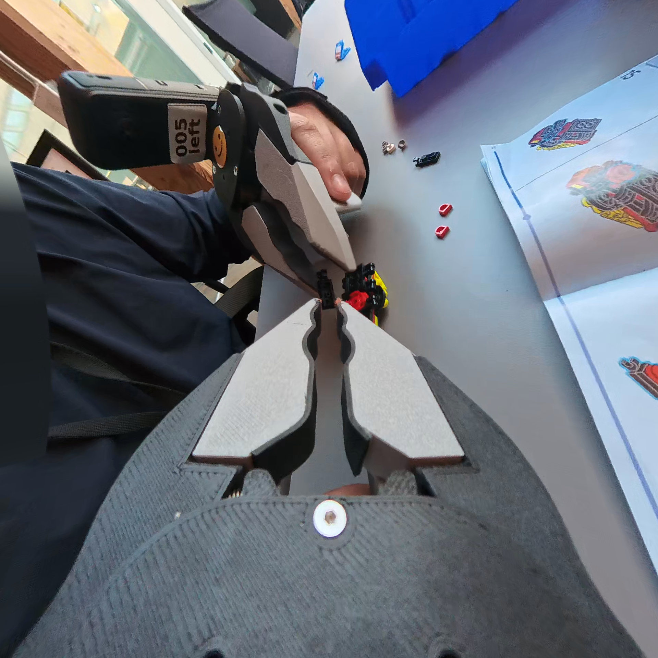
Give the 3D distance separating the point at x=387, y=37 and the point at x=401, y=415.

approximately 37 centimetres

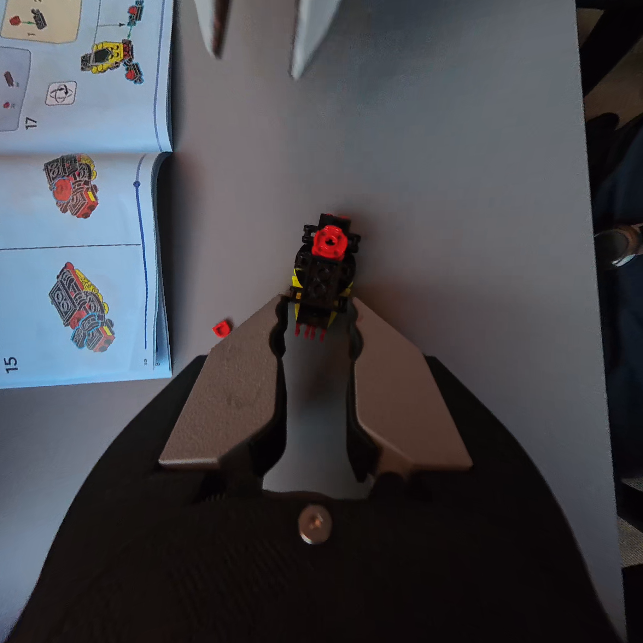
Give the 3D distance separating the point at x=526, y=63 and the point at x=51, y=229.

approximately 29 centimetres

